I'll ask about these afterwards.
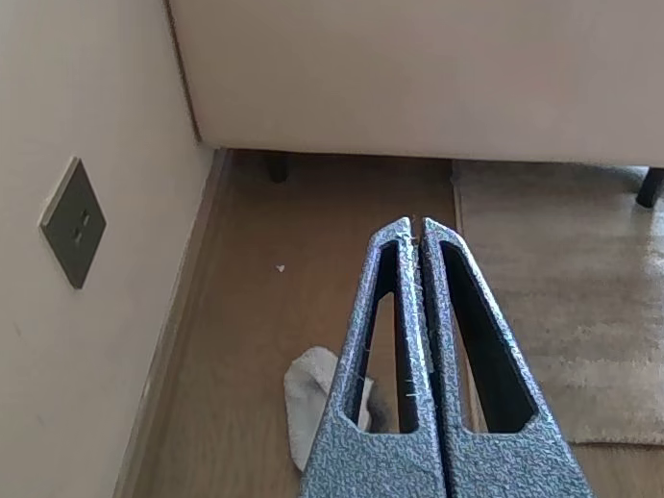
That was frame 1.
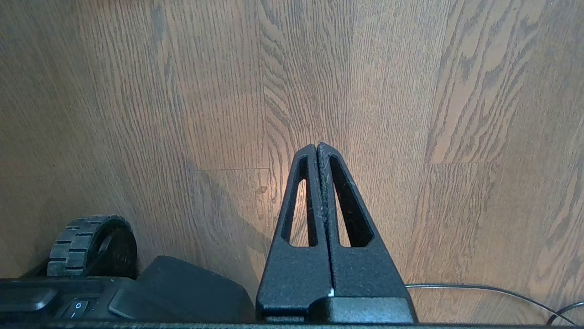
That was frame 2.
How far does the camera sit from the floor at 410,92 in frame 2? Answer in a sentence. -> The camera is 41.8 centimetres from the floor at 410,92 in frame 2.
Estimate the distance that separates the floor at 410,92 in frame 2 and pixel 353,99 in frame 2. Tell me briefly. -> Roughly 8.1 centimetres.
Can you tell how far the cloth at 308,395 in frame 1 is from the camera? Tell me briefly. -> Close to 79.0 centimetres.
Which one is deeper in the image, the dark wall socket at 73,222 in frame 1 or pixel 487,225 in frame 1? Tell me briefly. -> Probably pixel 487,225 in frame 1.
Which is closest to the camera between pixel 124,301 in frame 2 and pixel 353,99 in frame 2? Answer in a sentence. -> That's pixel 124,301 in frame 2.
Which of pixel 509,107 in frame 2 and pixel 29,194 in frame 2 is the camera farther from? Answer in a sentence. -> I'd go with pixel 29,194 in frame 2.
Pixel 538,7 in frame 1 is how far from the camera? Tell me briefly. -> Looks like 75.7 centimetres.
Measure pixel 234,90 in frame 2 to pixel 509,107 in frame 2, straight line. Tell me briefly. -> Best guess: 40.6 centimetres.
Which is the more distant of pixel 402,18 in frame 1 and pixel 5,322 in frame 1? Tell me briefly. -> Pixel 402,18 in frame 1, by depth.
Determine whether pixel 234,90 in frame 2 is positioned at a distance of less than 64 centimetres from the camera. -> yes
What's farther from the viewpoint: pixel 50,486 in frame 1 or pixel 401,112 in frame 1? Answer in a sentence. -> Pixel 401,112 in frame 1, it's more distant.
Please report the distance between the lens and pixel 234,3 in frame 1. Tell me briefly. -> Roughly 78.0 centimetres from the viewpoint.
